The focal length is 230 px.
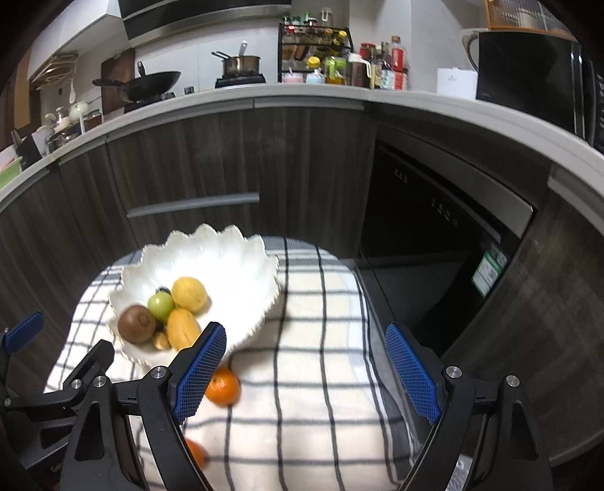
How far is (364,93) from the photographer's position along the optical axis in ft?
1.937

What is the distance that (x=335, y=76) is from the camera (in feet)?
2.165

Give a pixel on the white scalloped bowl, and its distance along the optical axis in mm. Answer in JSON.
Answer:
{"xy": [242, 264], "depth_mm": 398}

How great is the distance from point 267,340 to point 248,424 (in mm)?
126

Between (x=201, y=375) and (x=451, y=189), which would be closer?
(x=201, y=375)

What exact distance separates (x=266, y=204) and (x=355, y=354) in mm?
676

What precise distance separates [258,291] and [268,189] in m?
0.546

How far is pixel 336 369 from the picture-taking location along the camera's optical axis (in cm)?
28.4

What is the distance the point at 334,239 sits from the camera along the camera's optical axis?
0.986 meters

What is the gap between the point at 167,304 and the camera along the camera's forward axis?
0.309 m

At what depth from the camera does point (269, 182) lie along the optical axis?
2.598 ft

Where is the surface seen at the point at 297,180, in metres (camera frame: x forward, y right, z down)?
(0.797, -0.029, -0.286)

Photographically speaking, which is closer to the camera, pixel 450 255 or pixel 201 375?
pixel 201 375

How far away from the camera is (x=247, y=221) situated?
876 millimetres

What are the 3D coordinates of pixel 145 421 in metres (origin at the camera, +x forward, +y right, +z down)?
(0.044, -0.047, 0.047)

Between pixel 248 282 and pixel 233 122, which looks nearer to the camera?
pixel 248 282

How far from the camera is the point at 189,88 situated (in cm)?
59.5

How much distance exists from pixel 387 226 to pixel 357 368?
518 mm
